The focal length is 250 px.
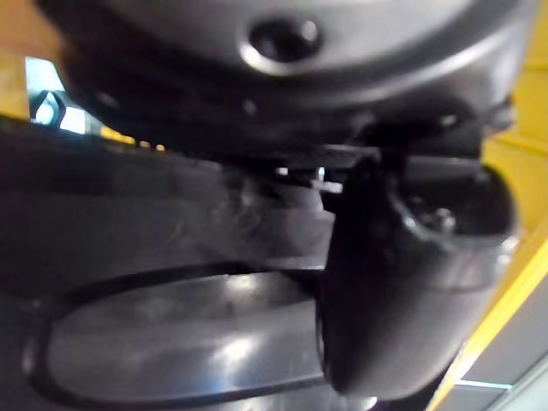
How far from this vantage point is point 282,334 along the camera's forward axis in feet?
0.30

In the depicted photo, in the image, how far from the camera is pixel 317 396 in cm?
10.1

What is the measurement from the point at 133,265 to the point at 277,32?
2.61 inches

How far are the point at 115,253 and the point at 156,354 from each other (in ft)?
0.11

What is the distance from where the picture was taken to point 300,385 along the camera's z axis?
0.10m

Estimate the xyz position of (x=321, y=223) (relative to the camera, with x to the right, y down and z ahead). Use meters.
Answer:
(0.013, 0.001, 0.090)

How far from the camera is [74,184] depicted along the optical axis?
6.1cm

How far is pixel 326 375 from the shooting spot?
3.08 inches

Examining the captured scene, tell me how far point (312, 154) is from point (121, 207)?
5.1 centimetres

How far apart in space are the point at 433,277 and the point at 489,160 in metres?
0.24

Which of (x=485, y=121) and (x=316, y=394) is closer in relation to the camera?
(x=485, y=121)

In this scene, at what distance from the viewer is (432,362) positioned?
0.06m

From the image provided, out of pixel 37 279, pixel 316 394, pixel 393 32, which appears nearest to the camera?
pixel 393 32

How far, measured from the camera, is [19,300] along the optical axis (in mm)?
60

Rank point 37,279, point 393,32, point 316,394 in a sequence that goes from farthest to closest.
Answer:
point 316,394
point 37,279
point 393,32

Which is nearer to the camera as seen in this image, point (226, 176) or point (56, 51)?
point (56, 51)

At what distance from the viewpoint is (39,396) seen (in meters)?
0.06

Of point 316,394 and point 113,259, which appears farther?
point 316,394

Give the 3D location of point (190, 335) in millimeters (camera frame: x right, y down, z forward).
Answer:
(-29, 36, 79)

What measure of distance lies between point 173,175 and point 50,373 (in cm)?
6.1

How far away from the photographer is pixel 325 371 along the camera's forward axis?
0.253 ft

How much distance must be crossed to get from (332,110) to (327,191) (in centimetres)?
4.3

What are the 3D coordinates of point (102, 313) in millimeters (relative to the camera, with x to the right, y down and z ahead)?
(-50, 25, 69)
